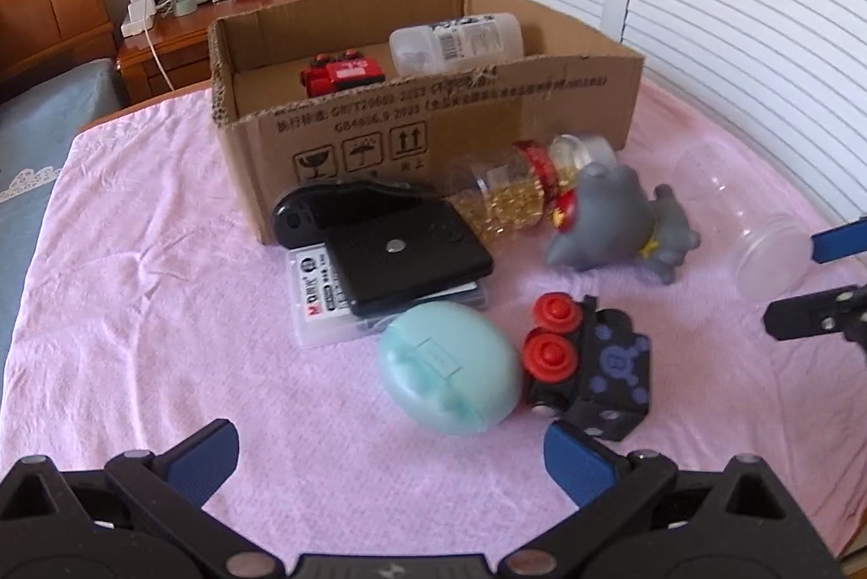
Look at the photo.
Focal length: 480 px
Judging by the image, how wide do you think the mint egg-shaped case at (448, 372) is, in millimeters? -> Somewhere near 58 millimeters.
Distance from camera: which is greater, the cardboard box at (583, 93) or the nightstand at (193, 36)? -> The nightstand, by depth.
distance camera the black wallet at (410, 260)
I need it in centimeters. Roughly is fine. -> Its depth is about 21 centimeters.
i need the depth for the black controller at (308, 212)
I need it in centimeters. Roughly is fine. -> Looks like 22 centimeters.
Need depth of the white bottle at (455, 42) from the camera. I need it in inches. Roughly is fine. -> It's about 12 inches away.
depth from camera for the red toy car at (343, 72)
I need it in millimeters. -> Around 284 millimeters.
